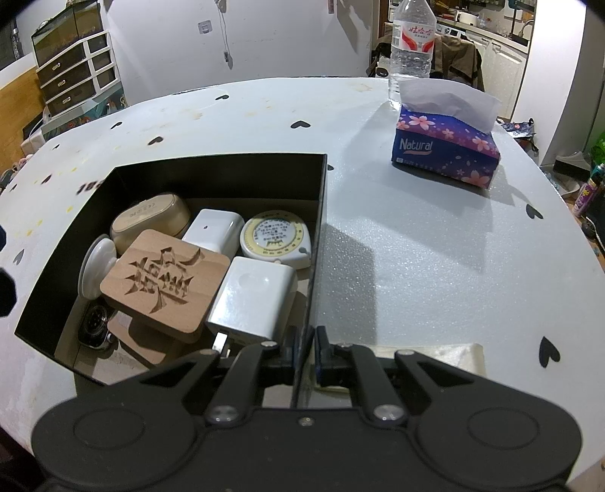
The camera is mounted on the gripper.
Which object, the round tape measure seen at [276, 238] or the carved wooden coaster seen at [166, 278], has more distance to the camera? round tape measure
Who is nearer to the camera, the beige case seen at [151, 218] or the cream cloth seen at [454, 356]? cream cloth
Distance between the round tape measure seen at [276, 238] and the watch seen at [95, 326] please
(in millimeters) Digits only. 162
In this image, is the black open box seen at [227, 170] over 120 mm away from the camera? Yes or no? Yes.
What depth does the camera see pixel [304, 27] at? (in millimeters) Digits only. 802
